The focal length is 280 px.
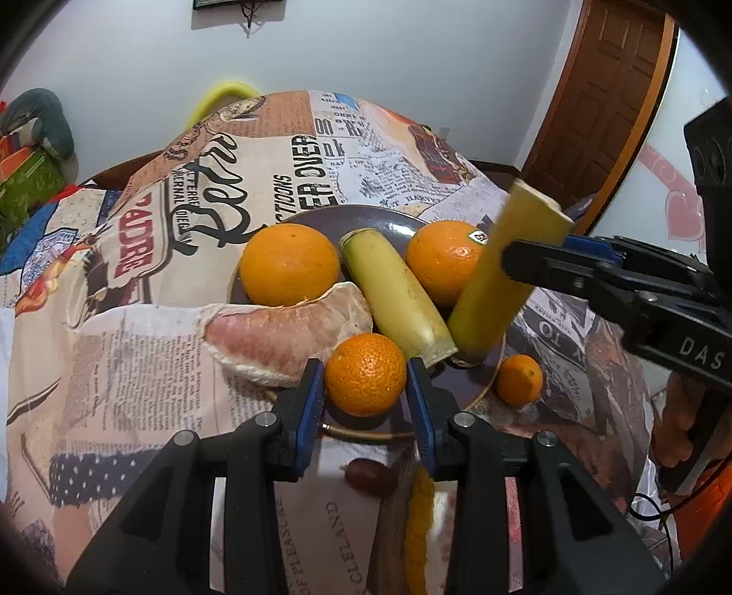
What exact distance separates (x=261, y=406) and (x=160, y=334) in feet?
0.278

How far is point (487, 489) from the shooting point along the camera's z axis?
0.049 m

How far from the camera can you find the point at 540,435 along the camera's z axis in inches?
2.51

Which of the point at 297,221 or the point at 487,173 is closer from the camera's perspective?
the point at 297,221

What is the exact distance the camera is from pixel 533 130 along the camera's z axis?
1.654 metres

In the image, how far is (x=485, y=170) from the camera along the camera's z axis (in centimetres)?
192.3

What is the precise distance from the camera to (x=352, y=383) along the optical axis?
0.105m

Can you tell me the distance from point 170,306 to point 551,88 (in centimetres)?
246.2

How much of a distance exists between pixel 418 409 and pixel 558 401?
14.9cm

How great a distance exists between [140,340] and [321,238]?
5.49 inches

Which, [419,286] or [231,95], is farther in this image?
[231,95]

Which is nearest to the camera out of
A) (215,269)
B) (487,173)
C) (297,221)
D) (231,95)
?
(215,269)

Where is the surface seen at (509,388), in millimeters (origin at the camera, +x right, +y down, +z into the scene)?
(88, 58, 152)

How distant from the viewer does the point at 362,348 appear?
11.3 centimetres

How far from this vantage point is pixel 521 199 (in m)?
0.105

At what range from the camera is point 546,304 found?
0.230m

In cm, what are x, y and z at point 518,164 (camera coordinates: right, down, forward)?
(127.1, -109.1, 193.3)

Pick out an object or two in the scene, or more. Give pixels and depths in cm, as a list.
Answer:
- dark plate [366,220]: 24.1 cm
- small mandarin [366,373]: 10.6 cm
- printed tablecloth [137,366]: 12.7 cm
- small dark fruit [371,476]: 11.6 cm
- peeled pomelo wedge [284,334]: 12.9 cm
